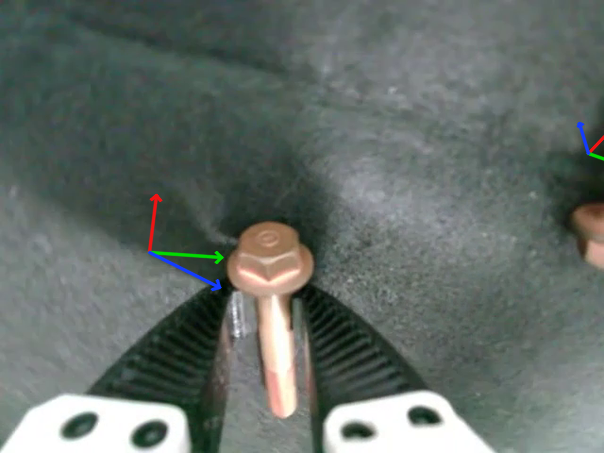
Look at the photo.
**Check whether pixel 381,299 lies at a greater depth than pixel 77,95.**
yep

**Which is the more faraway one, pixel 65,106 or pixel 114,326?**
pixel 114,326

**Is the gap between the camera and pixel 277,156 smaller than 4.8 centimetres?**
nope

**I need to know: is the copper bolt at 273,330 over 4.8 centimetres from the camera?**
yep

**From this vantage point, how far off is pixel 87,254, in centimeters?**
12.7

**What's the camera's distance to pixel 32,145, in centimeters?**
10.9

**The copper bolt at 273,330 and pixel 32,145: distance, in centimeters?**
7.9

